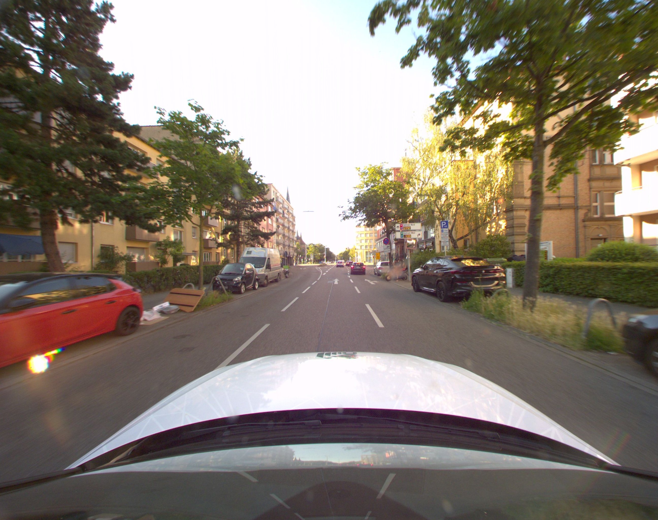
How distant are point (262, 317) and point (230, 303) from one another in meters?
3.63

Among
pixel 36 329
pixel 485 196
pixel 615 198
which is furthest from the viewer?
pixel 485 196

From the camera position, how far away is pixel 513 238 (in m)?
18.6

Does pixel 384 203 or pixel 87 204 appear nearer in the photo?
pixel 87 204

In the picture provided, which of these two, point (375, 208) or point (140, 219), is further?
point (375, 208)

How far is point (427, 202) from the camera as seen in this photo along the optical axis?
63.5 feet

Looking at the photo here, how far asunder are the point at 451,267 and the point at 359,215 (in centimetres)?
1426

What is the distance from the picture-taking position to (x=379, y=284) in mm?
15363

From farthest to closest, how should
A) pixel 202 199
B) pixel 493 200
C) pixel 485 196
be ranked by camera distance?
pixel 485 196 → pixel 493 200 → pixel 202 199

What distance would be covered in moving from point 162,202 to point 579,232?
1026 inches

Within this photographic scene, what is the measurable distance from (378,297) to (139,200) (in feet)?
31.9

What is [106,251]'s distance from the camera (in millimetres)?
17086

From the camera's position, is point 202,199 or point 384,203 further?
point 384,203

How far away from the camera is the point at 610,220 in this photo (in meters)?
18.0

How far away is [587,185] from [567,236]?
3.94 meters

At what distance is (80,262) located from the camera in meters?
15.8

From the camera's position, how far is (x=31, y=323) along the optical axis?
3.77 m

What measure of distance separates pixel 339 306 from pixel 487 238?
15.5 m

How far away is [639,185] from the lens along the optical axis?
13.1m

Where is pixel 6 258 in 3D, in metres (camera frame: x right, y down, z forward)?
(-16.47, -0.01, 12.41)

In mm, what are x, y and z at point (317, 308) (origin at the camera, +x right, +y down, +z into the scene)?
(-507, 1557, 7704)

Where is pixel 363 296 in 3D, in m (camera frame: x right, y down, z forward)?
(1.28, 1.57, 10.39)

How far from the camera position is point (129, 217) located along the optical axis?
11.6 metres
